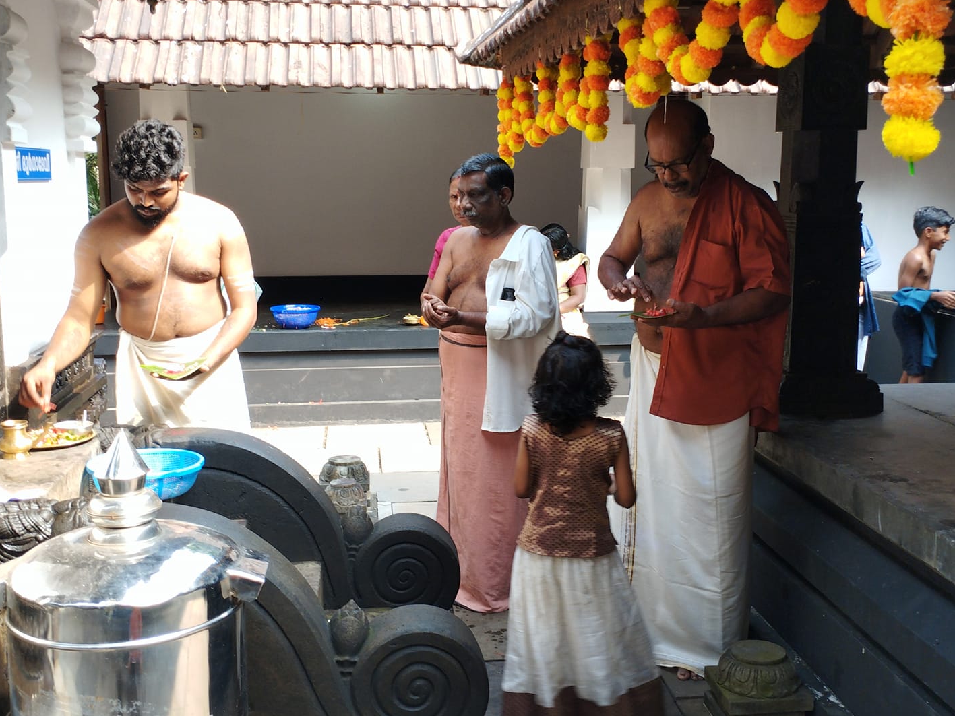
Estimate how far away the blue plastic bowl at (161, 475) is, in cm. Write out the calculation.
Opposite edges: (85, 469), (198, 476)
Actual size: about 35.9 cm
Size in pixels = sqrt((198 - 85)^2 + (476 - 469)^2) = 113 px
Focal length: about 1030 px
Depth = focal length * actual size / size in pixels = 1030 * 35.9 / 113 = 327.2 cm
